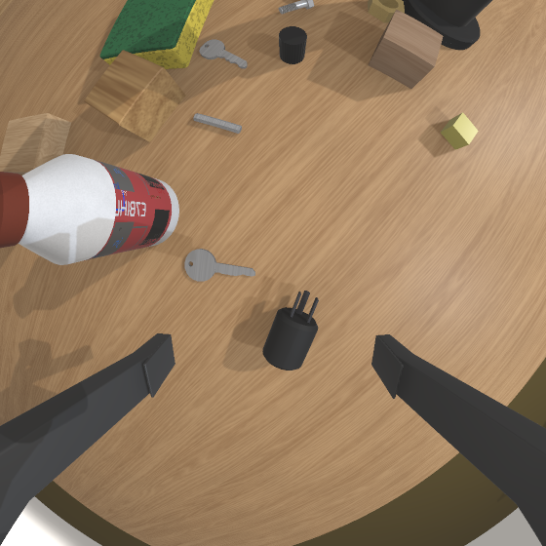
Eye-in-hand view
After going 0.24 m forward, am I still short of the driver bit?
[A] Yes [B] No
[B]
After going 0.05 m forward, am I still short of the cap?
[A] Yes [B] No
[A]
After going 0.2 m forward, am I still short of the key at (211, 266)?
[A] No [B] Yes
[A]
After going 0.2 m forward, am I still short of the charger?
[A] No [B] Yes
[A]
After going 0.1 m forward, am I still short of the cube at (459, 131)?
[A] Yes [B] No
[B]
